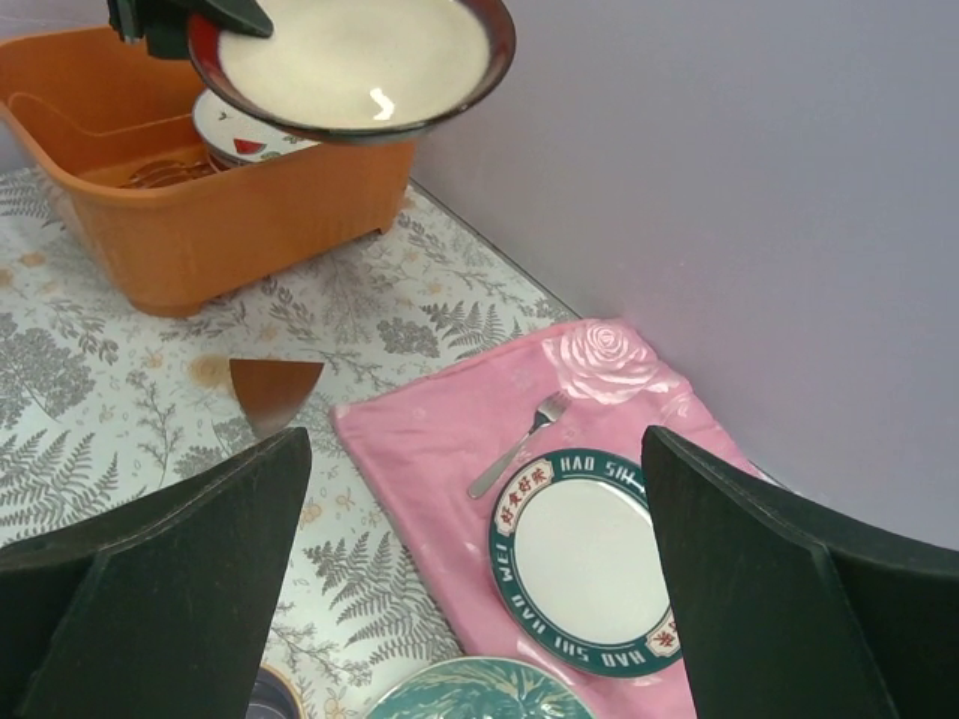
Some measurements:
end effector to the plate at x=574, y=557 axial: 12.0 cm.
the plate at x=574, y=557 left or right of hand: Right.
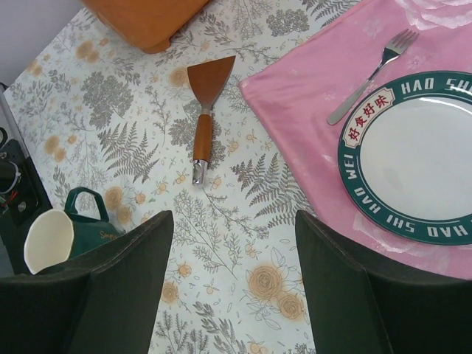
end effector to the pink cloth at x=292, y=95 axial: 27.5 cm.
the mug left or right of hand: Left.
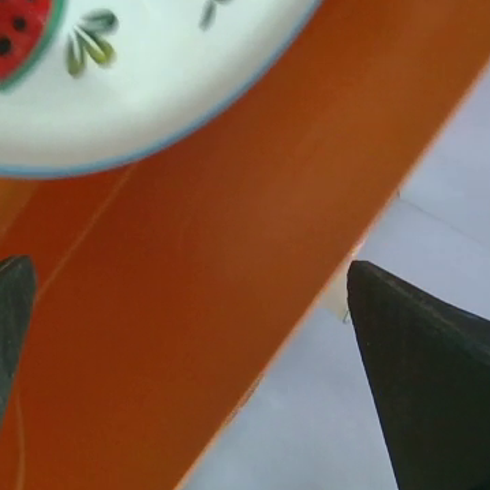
end effector to the plate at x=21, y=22 axial: 4.9 cm.
the plate left or right of hand: Left.
